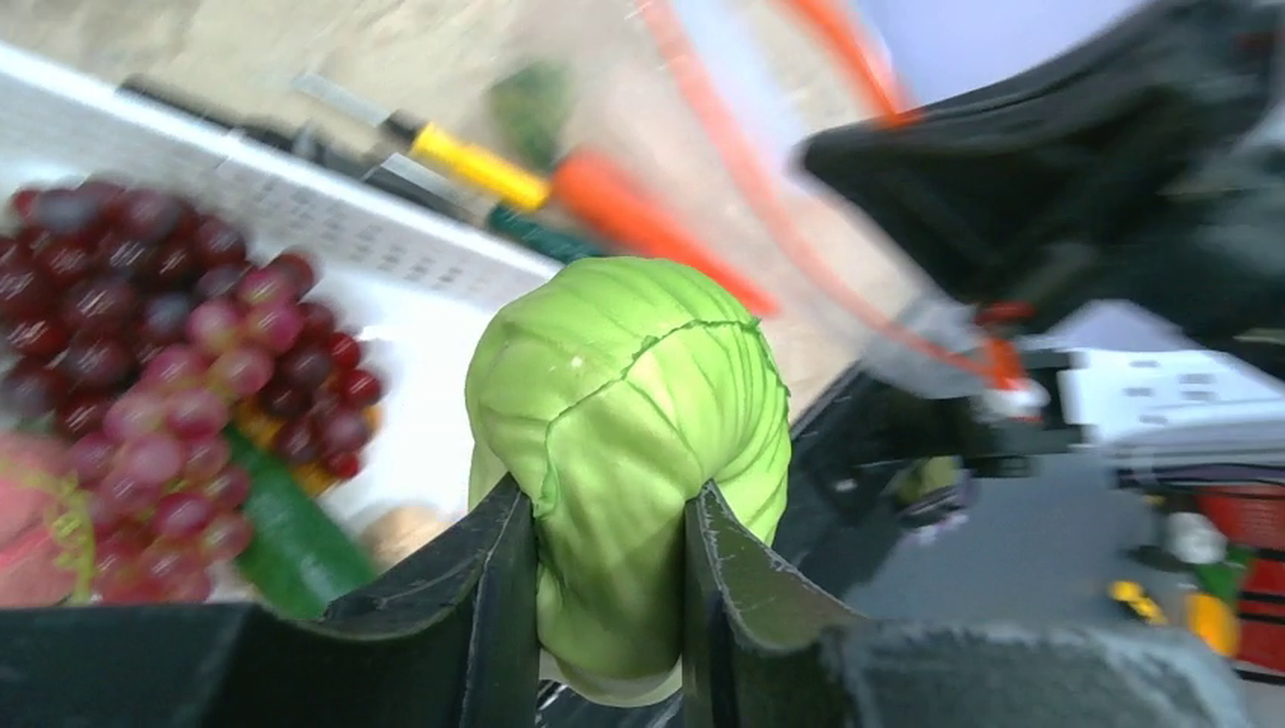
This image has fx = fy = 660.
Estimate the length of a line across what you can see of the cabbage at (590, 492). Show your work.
Actual span ≈ 7.0 cm
Edge pixels: (468, 492), (785, 492)
Span in pixels = 785 - 468 = 317 px
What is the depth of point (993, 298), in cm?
21.5
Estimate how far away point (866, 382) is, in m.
0.539
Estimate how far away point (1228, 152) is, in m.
0.146
